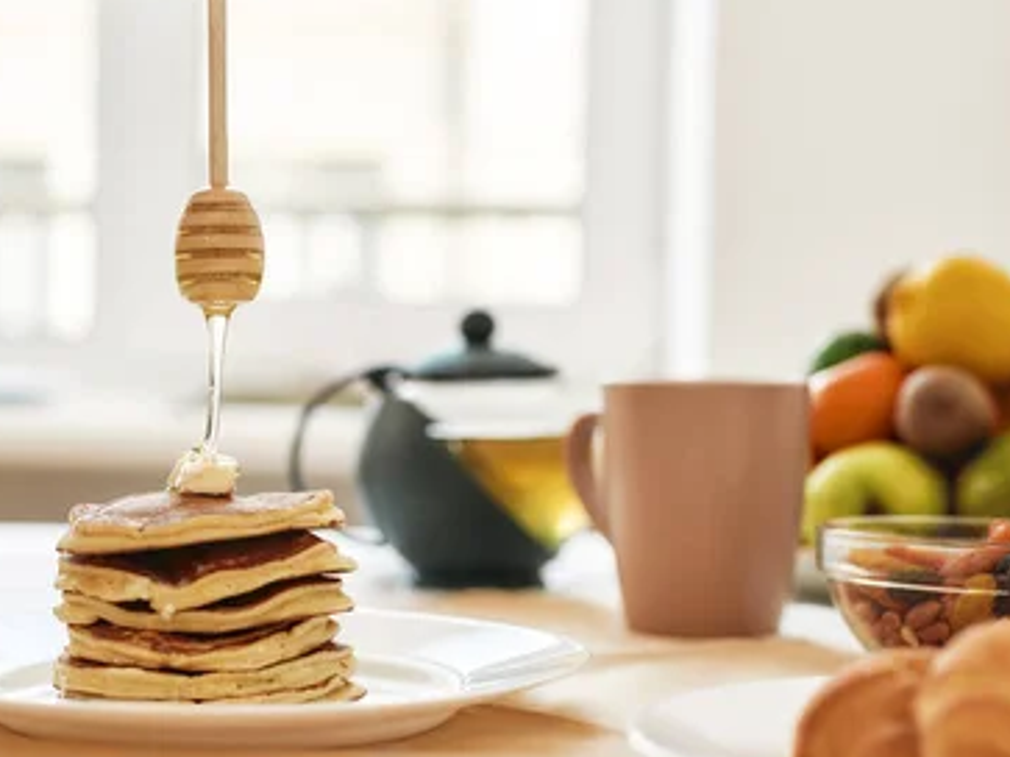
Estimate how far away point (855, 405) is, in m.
1.257
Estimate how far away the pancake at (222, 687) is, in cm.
66.1
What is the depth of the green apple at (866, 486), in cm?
120.6
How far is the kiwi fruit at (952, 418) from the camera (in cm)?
120.6
